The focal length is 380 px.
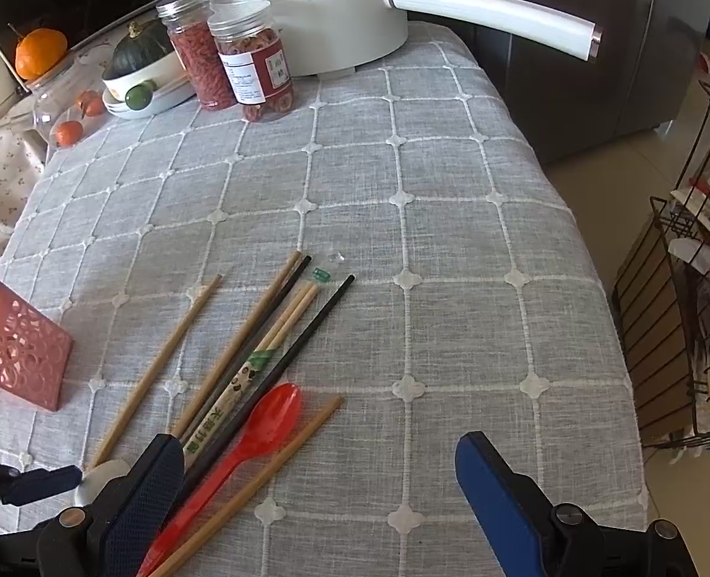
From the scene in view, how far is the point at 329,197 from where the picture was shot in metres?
0.281

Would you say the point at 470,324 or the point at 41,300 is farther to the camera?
the point at 41,300

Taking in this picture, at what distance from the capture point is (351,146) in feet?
1.015

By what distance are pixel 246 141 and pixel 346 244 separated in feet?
0.545

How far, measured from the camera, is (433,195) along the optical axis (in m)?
0.270

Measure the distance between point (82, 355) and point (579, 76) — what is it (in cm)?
75.6

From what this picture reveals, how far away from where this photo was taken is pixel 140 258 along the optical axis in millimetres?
278

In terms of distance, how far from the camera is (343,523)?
0.164 m

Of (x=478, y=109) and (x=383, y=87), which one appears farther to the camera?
(x=383, y=87)

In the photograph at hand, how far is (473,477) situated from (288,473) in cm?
11.9

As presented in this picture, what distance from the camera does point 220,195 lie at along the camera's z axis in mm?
300

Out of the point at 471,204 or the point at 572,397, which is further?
the point at 471,204

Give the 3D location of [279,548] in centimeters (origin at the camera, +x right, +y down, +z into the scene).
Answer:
(-3.6, 13.2, 15.9)

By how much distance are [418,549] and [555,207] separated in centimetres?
24.5

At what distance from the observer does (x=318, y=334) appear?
0.224 meters

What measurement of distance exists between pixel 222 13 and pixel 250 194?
0.600ft

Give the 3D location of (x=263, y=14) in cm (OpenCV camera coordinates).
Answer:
(-7.0, -23.8, 25.9)

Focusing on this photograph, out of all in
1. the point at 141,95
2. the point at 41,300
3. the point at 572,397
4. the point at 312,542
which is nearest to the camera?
the point at 312,542

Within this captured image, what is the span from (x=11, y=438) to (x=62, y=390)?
0.078m

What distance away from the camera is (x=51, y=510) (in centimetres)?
17.1

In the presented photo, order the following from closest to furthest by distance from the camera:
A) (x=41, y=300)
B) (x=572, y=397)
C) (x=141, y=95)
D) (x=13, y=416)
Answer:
(x=572, y=397), (x=13, y=416), (x=41, y=300), (x=141, y=95)

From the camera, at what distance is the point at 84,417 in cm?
20.9

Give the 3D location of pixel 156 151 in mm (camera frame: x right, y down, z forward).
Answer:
(-207, -153, 353)
